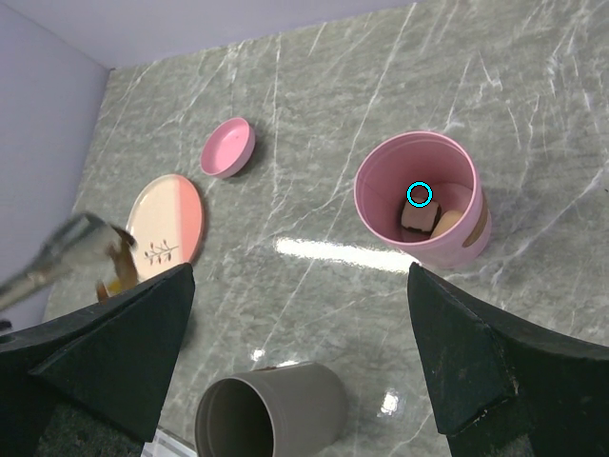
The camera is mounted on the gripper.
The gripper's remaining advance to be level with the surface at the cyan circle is 10 in.
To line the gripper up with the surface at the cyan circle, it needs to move 5 in right.
